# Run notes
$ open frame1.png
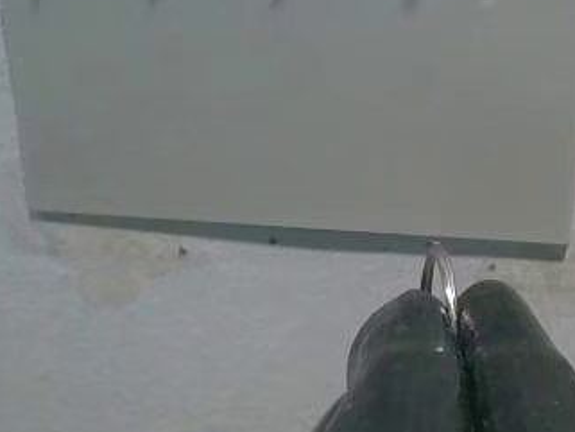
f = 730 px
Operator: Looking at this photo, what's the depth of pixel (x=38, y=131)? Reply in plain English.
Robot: I'd say 412 mm.
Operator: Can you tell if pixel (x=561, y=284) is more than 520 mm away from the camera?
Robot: No.
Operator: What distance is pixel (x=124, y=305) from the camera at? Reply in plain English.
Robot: Approximately 425 mm.
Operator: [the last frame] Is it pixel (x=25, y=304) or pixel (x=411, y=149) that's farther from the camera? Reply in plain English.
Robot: Probably pixel (x=25, y=304).
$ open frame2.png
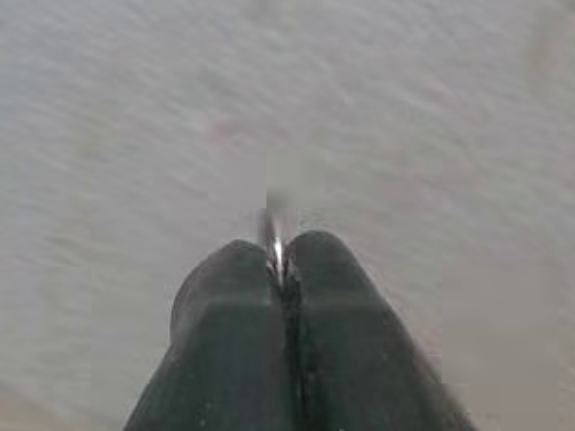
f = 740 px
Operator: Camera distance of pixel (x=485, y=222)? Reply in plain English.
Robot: Maybe 172 mm.
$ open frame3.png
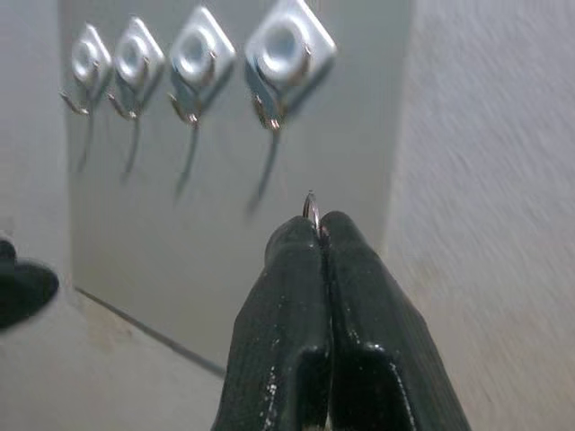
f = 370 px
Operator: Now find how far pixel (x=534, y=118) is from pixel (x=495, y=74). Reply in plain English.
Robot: Around 23 mm.
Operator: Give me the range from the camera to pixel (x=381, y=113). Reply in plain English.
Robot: That's 164 mm.
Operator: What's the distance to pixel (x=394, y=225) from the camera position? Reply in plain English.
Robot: Roughly 170 mm.
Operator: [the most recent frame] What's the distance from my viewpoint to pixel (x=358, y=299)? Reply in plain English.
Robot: Pixel (x=358, y=299) sits about 62 mm away.
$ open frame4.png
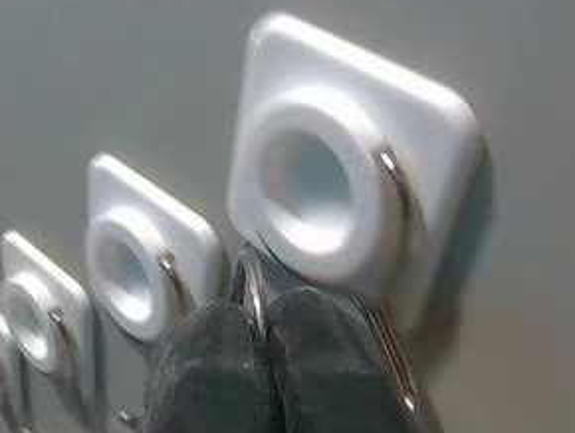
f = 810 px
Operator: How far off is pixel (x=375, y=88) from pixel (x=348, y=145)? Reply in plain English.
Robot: Estimated: 9 mm.
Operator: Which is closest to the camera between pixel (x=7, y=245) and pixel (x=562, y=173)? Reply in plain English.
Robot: Pixel (x=562, y=173) is closest.
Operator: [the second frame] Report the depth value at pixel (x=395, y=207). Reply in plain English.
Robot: Looks like 175 mm.
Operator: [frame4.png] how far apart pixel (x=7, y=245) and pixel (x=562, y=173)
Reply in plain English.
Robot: Best guess: 171 mm.
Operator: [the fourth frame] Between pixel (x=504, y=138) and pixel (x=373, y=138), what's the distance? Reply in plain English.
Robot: That's roughly 17 mm.
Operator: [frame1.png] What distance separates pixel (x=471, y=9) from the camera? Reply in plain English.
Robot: 322 mm or so.
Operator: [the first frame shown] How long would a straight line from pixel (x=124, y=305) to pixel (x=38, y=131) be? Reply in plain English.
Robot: About 104 mm.
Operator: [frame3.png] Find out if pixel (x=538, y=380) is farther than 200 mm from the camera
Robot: No.
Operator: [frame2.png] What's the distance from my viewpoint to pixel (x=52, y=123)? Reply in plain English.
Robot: Roughly 183 mm.
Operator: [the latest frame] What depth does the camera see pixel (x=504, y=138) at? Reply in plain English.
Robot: I'd say 107 mm.
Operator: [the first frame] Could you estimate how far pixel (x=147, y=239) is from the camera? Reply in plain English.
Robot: Somewhere near 408 mm.
